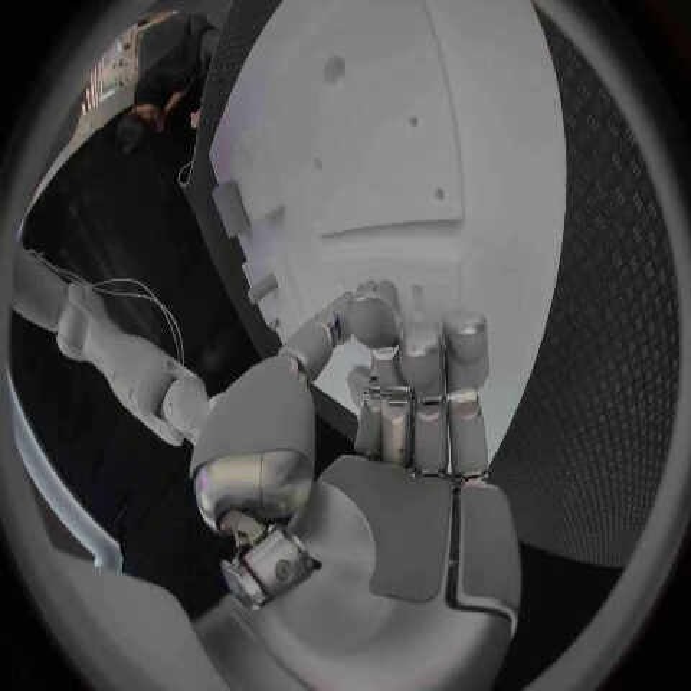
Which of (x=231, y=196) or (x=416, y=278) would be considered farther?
(x=231, y=196)

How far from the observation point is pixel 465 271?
0.097 metres

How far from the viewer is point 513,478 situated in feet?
0.493

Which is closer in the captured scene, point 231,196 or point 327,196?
point 327,196

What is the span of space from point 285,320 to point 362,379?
0.136m

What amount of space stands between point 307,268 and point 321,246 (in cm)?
3.5

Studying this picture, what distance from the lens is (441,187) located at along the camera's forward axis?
7.7cm

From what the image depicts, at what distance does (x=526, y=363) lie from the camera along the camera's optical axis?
9.5 cm

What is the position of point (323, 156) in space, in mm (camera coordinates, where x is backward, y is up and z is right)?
(-107, 101, -18)

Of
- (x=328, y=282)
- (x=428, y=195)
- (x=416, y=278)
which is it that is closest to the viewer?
(x=428, y=195)

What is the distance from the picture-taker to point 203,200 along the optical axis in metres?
0.321

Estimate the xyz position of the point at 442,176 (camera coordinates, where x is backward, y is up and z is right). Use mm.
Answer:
(-73, 64, 44)

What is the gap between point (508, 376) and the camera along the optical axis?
107mm

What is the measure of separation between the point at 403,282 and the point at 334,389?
236 millimetres

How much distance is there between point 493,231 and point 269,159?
0.182 m

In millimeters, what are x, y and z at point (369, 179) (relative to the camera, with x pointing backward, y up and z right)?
(-97, 77, 11)

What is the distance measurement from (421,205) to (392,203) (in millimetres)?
17

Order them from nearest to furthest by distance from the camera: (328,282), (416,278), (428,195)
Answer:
1. (428,195)
2. (416,278)
3. (328,282)

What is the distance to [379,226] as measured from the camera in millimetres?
119

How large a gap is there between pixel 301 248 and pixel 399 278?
110 millimetres

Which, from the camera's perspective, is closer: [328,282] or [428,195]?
[428,195]

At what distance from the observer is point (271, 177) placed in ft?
0.483

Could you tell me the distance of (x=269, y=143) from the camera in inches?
5.18
